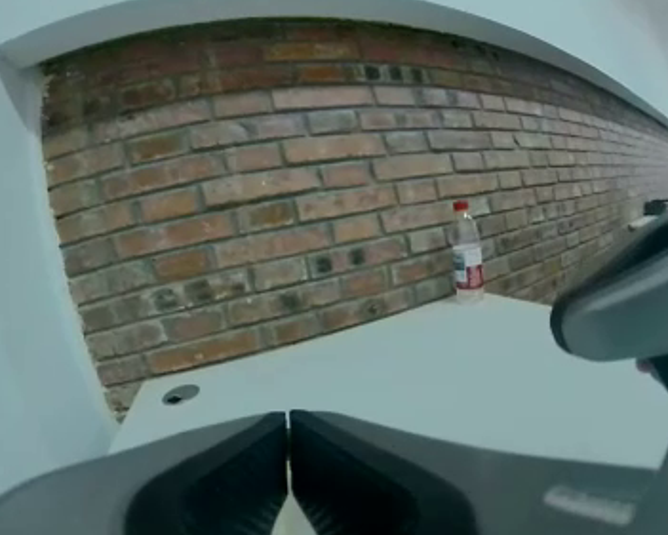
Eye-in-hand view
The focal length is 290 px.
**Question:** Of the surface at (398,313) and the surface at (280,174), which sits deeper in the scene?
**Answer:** Between the surface at (398,313) and the surface at (280,174), the more distant from the lens is the surface at (398,313).

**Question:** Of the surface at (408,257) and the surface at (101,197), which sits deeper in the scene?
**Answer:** Between the surface at (408,257) and the surface at (101,197), the more distant from the lens is the surface at (408,257).

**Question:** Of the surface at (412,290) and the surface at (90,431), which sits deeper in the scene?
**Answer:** Between the surface at (412,290) and the surface at (90,431), the more distant from the lens is the surface at (412,290).

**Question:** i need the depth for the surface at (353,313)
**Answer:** By my estimate, the surface at (353,313) is 61.6 centimeters from the camera.

